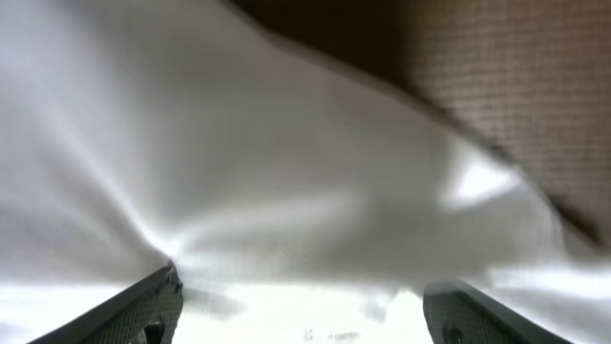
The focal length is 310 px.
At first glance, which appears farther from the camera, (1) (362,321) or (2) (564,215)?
(1) (362,321)

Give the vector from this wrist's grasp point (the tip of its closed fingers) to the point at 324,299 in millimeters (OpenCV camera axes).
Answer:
(8, 10, 13)

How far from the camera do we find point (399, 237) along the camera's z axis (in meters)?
0.095

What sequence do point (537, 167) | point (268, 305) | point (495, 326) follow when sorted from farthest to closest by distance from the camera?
point (268, 305) > point (537, 167) > point (495, 326)

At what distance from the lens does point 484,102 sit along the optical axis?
0.246 ft

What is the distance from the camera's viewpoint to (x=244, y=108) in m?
0.077

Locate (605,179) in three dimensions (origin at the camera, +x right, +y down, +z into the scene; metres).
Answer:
(0.084, 0.002, 0.086)

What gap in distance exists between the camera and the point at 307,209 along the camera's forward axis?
90mm

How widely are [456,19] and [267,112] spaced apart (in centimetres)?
4.7

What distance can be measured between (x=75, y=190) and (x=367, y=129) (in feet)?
0.279

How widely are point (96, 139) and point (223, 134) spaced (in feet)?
0.112

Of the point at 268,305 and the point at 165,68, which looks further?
the point at 268,305

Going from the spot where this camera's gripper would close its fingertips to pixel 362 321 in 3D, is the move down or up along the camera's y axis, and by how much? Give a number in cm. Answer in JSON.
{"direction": "down", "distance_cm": 2.0}

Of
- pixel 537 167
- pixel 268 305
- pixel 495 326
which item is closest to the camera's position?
pixel 495 326

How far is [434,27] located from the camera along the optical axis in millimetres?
67

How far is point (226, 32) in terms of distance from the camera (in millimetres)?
68

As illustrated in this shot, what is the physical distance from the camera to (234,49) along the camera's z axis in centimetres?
7.0

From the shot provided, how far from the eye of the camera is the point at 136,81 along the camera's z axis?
7.4 centimetres

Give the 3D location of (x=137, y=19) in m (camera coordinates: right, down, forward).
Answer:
(-0.036, -0.033, 0.067)

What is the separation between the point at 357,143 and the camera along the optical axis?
0.081m

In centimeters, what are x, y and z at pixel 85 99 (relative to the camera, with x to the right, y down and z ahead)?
(-5.4, -1.8, 7.6)

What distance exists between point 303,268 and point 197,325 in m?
0.050

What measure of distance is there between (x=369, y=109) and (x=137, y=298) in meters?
0.071

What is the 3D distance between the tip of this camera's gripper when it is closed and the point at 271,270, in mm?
13

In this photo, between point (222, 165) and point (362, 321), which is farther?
point (362, 321)

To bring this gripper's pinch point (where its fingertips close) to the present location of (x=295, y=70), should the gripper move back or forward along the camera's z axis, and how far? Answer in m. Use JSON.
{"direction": "back", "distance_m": 0.023}
